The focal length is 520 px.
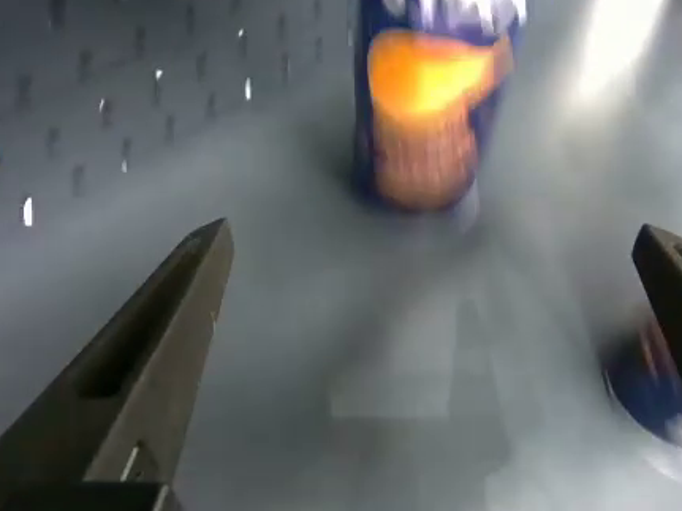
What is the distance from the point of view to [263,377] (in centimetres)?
20.5

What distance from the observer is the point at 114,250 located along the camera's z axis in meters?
0.244

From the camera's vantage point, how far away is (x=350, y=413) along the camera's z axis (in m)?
0.194

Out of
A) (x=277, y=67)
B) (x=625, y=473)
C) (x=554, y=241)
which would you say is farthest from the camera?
(x=277, y=67)

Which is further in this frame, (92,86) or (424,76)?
(92,86)

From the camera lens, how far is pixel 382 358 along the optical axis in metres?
0.206

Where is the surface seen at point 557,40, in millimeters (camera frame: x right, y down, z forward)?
(143, -141, 322)

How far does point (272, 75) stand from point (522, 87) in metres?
0.148

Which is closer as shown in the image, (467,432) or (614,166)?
(467,432)

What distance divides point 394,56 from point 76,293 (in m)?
0.166

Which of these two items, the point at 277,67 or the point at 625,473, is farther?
the point at 277,67

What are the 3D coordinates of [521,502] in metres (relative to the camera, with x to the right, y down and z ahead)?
(0.064, 0.087, 0.171)

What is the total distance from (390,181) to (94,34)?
145 mm

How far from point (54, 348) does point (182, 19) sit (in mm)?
161

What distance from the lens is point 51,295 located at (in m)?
0.232

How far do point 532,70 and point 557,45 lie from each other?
35mm

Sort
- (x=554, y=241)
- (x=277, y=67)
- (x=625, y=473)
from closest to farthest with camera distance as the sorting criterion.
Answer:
1. (x=625, y=473)
2. (x=554, y=241)
3. (x=277, y=67)

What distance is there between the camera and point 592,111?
0.928ft

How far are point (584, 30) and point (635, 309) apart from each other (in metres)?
0.214

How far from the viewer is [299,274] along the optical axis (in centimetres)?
23.1

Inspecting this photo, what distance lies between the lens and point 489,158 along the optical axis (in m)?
0.264

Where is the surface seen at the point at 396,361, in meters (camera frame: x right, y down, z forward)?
(0.023, 0.043, 0.205)

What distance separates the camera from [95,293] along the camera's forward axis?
0.232 metres
